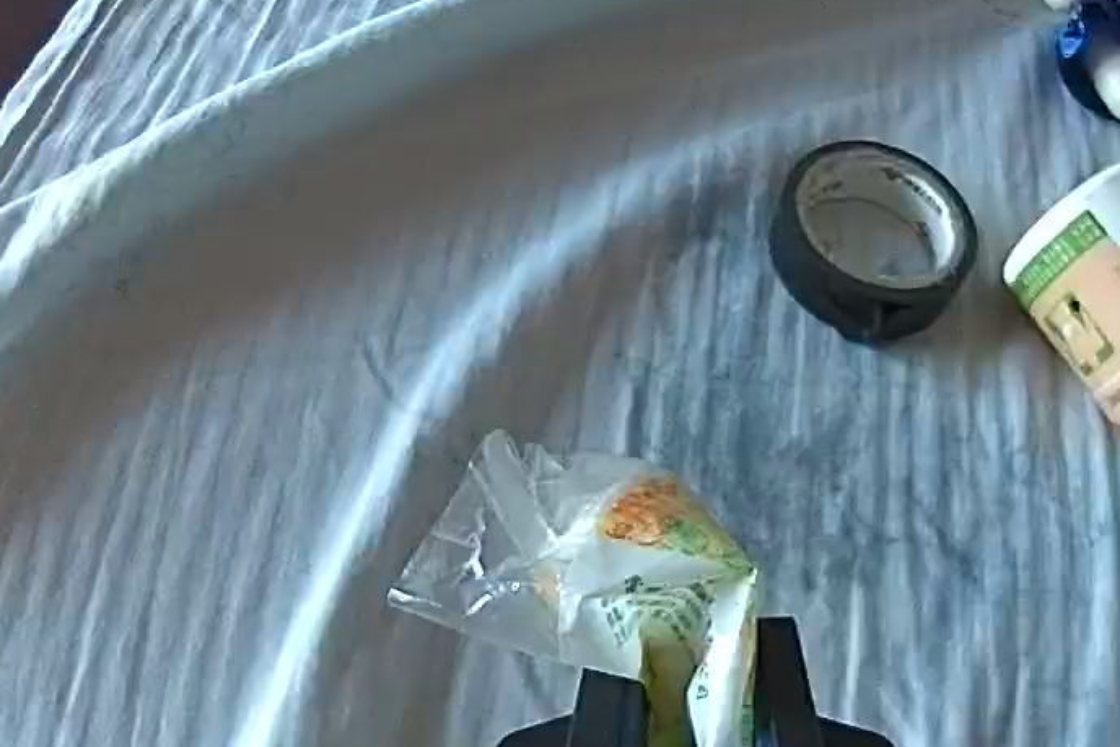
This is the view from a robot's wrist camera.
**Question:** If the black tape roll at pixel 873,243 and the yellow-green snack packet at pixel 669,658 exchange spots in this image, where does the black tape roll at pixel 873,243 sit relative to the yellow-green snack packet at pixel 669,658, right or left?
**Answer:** left

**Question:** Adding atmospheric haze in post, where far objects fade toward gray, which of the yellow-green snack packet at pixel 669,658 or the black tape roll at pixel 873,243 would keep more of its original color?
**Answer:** the yellow-green snack packet

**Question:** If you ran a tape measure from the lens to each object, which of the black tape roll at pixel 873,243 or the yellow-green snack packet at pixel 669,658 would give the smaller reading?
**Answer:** the yellow-green snack packet

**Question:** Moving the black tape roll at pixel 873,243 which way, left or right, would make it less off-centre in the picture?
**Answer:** left

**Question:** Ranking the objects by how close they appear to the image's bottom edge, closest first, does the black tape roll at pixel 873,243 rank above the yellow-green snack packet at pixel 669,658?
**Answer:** no

